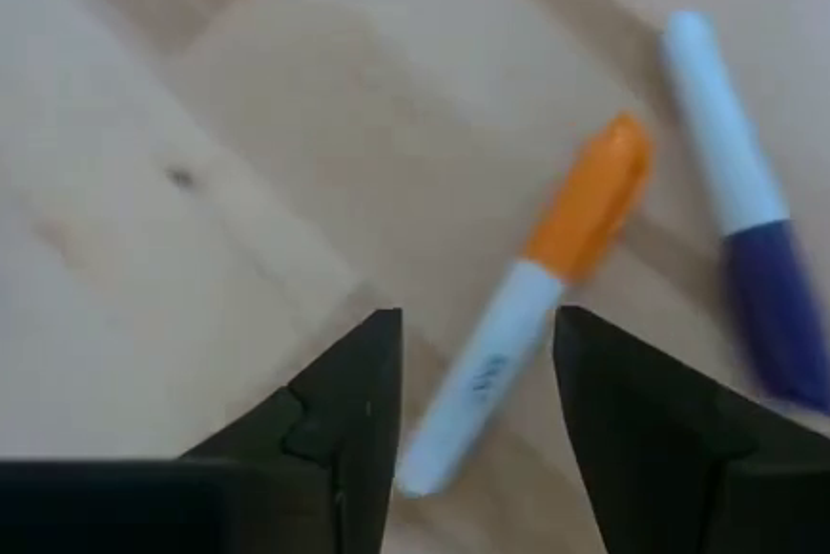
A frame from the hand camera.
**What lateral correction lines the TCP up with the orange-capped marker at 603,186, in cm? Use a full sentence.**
I need to move sideways to line up with the orange-capped marker at 603,186, and the move is 2.6cm to the right.

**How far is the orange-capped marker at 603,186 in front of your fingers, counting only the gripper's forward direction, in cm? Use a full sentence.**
For the fingertips to be even with the orange-capped marker at 603,186, the arm must advance 2.7cm.

